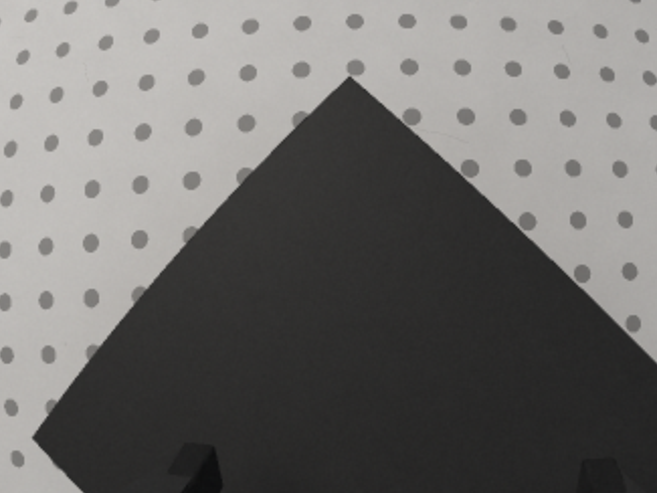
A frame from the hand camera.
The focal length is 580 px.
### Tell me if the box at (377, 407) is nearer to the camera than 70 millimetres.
No

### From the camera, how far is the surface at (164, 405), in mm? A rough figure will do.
164

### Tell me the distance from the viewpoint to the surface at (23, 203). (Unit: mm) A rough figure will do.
234

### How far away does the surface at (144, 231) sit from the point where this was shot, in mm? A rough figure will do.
230

